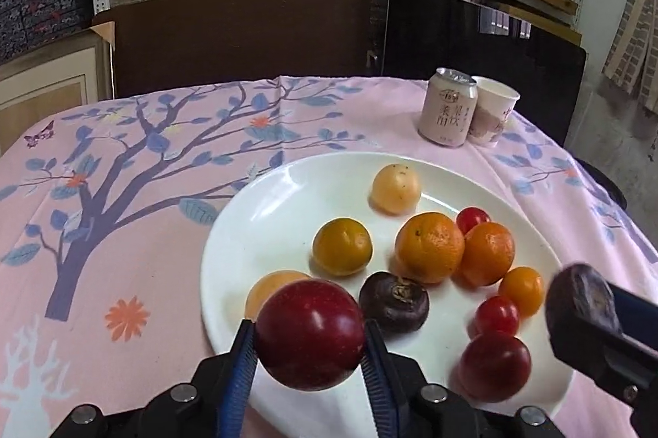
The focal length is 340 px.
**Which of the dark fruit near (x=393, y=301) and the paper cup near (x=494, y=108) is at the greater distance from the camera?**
The paper cup.

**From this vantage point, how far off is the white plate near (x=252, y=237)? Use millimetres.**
224 mm.

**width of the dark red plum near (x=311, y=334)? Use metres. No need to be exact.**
0.03 m.

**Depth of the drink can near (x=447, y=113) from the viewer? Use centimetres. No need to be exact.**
36 cm.

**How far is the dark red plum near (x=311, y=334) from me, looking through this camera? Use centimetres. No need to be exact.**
10 cm.

